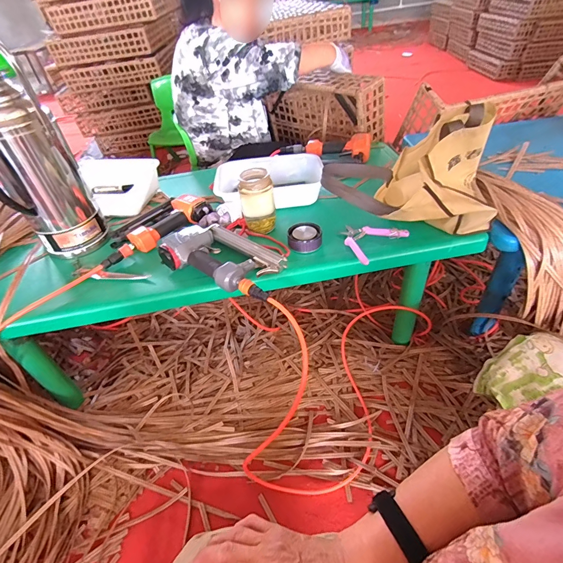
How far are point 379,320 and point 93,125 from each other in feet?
7.49

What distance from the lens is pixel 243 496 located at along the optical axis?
31.83 inches

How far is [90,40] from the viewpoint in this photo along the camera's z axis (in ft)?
6.58

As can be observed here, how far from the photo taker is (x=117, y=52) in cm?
204.1

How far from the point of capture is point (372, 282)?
128.9 cm

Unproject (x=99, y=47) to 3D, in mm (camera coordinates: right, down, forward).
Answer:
(-1080, -1389, 2024)

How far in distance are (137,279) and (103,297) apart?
0.08 m

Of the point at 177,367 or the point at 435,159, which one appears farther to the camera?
the point at 177,367

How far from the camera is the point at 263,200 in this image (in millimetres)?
746

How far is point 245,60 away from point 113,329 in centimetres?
97.9

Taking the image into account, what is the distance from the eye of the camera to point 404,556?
32.8 cm

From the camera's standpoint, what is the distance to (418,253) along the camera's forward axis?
71.9cm

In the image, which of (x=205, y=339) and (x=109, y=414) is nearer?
(x=109, y=414)

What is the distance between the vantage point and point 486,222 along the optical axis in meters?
0.73

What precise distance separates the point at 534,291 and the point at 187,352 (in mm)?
942

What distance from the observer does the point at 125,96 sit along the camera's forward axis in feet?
7.25

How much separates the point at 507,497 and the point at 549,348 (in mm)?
516

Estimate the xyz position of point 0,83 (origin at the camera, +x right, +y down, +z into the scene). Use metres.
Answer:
(-0.502, -0.354, 0.611)

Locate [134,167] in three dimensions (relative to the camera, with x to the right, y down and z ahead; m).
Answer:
(-0.424, -0.328, 0.985)

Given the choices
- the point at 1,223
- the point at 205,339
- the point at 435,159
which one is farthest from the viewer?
the point at 205,339

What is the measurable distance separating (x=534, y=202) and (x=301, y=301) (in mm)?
727

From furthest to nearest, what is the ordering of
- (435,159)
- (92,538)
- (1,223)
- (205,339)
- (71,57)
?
(71,57)
(205,339)
(1,223)
(92,538)
(435,159)

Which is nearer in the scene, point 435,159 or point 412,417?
point 435,159
